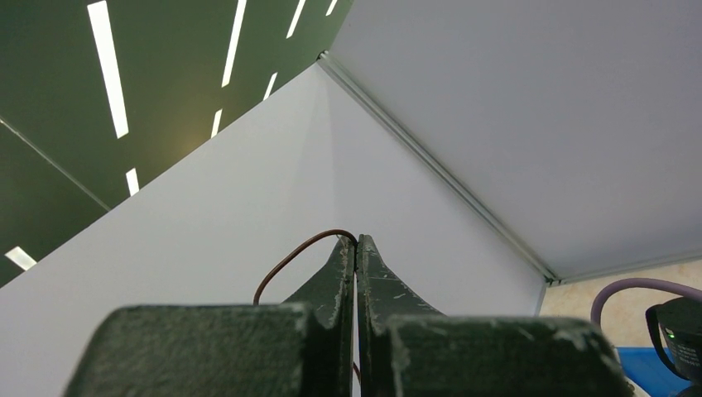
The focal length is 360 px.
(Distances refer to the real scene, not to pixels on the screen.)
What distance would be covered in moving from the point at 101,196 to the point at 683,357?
11.061 ft

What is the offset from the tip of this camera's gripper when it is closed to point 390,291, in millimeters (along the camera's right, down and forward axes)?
(8, 3, -62)

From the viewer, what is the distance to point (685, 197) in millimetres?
738

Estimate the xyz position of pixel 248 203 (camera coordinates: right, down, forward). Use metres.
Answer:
(-0.235, 0.012, 0.779)

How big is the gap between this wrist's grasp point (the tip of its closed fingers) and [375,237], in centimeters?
74.2

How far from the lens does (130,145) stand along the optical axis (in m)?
2.676

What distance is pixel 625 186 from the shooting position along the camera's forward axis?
79.2cm

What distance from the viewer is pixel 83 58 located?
1965 millimetres

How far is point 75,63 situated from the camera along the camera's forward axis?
195.0 centimetres

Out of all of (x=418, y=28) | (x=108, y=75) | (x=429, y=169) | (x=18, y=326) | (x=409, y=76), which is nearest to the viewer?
(x=18, y=326)

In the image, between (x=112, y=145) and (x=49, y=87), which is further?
(x=112, y=145)

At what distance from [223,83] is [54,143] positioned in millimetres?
1317

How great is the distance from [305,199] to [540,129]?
1.859 ft

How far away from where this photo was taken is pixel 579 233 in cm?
93.9

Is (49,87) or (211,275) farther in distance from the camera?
(49,87)

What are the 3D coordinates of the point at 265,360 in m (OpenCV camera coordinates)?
(-0.008, 0.014, 0.031)

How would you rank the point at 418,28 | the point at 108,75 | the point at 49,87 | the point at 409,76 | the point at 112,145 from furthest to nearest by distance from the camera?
the point at 112,145, the point at 108,75, the point at 49,87, the point at 409,76, the point at 418,28

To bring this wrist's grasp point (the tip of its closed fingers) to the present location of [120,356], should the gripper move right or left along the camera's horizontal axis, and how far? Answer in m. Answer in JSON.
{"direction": "left", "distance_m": 0.021}

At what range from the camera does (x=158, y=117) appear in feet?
8.894

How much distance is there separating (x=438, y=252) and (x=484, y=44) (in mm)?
515

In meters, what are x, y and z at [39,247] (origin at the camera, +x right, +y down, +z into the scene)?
(-2.312, 0.358, 2.573)

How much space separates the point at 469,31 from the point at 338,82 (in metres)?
0.394

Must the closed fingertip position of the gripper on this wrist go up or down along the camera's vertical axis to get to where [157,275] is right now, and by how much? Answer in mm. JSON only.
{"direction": "down", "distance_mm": 123}

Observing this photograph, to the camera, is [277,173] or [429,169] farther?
[429,169]

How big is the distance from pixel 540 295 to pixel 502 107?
57.4 centimetres

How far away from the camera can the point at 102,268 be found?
62.0cm

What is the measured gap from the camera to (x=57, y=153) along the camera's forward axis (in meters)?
2.233
